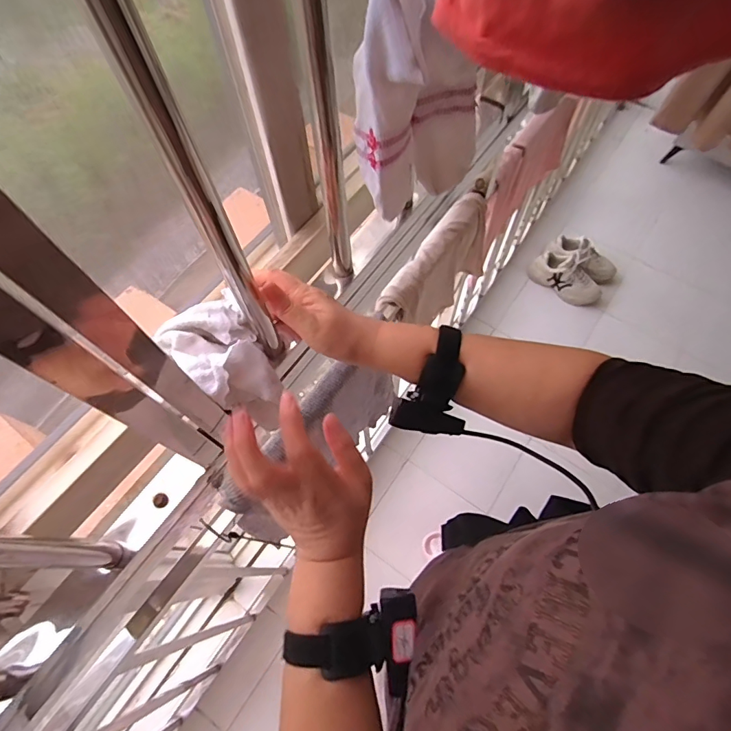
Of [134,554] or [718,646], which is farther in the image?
[134,554]

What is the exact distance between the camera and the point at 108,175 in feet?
1.033

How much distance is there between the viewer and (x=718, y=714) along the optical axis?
0.166 metres

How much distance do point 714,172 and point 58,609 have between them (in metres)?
2.387

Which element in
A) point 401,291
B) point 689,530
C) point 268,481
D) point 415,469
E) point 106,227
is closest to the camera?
point 689,530

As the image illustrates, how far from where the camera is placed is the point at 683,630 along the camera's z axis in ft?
0.641

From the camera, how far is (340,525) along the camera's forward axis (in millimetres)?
335

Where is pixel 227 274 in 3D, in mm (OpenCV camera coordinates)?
(-106, -70, 340)

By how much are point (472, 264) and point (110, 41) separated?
0.799 m

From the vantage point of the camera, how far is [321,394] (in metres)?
0.658

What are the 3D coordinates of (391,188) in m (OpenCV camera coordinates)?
(0.027, -0.178, 0.446)

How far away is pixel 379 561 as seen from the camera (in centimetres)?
131.7

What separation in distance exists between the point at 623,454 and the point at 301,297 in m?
0.288

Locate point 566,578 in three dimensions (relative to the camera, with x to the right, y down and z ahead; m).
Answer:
(0.112, 0.118, 0.246)

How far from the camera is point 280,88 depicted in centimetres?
38.4

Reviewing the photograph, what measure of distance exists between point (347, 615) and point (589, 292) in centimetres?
164.1

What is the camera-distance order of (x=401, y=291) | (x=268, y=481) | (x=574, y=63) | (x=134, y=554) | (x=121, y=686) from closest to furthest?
(x=574, y=63) → (x=268, y=481) → (x=134, y=554) → (x=401, y=291) → (x=121, y=686)

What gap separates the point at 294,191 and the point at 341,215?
8.5 centimetres

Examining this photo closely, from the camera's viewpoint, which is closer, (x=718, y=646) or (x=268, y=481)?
(x=718, y=646)

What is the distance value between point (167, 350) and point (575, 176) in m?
2.150

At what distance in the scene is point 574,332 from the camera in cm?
171.1

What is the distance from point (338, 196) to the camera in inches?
15.87

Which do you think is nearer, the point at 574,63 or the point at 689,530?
the point at 574,63
